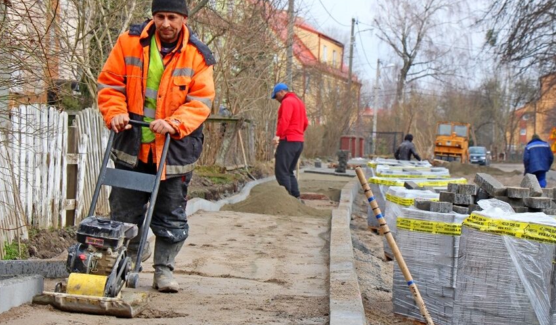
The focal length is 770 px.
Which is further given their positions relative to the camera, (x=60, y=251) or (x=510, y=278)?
(x=60, y=251)

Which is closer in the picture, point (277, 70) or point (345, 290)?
point (345, 290)

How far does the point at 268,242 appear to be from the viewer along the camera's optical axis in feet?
27.0

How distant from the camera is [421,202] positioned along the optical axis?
5.98 m

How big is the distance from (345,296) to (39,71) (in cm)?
263

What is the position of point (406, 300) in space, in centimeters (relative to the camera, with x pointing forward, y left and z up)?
(599, -100, -108)

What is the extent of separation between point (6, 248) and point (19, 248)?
0.35 feet

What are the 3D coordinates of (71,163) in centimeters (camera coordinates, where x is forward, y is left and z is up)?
(762, 204, -1)

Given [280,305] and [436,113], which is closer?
[280,305]

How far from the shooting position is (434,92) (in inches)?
2406

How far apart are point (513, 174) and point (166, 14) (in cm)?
3131

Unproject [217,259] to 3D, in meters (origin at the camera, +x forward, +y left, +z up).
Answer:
(6.92, 0.54, -0.87)

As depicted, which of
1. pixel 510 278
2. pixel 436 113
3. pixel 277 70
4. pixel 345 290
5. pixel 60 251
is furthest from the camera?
pixel 436 113

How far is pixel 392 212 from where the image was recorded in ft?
23.8

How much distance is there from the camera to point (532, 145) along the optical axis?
51.6ft

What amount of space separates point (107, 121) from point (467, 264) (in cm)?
246

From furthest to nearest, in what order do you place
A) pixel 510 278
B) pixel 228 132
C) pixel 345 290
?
pixel 228 132
pixel 345 290
pixel 510 278

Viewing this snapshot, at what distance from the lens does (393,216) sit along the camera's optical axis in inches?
283

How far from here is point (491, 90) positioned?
73049 millimetres

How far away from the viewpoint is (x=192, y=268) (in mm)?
6346

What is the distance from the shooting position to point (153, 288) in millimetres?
5342

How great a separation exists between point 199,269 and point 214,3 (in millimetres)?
8723

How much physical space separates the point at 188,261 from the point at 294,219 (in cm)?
407
